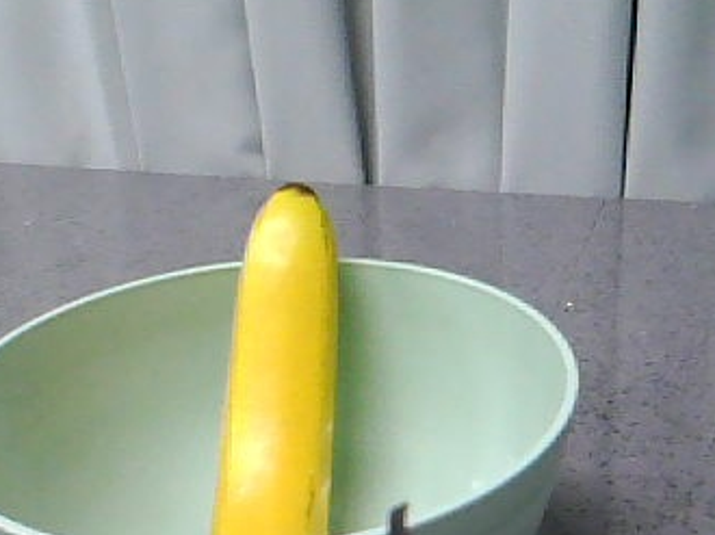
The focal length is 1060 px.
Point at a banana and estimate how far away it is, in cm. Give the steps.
Location: (284, 360)
Edge pixels: (230, 365), (333, 372)
Size in pixels = √((333 - 230)² + (372 - 365)²) = 103 px
Real size ≈ 3.8 cm
Depth = focal length · real size / size in pixels = 1060 · 3.8 / 103 = 39.1 cm
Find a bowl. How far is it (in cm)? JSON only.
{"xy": [76, 432], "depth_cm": 39.2}
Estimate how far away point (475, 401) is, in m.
0.40
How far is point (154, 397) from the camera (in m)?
0.42
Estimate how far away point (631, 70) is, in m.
0.75
